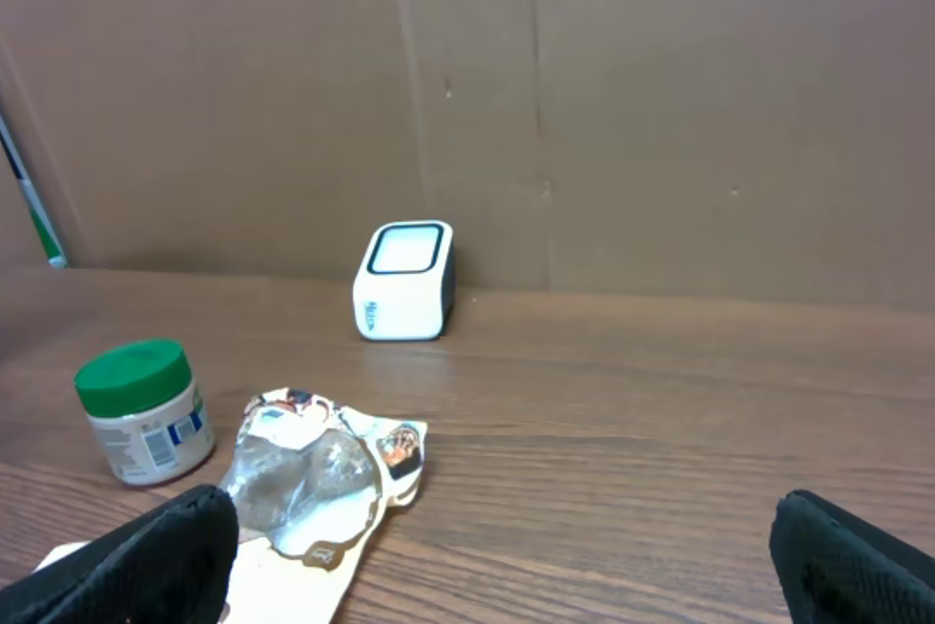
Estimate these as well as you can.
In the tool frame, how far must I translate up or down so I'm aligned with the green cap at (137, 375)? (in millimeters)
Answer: down by 122 mm
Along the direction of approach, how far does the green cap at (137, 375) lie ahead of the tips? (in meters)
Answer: 0.246 m
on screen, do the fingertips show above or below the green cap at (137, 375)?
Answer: below
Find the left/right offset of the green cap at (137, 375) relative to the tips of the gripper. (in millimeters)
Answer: left by 248 mm
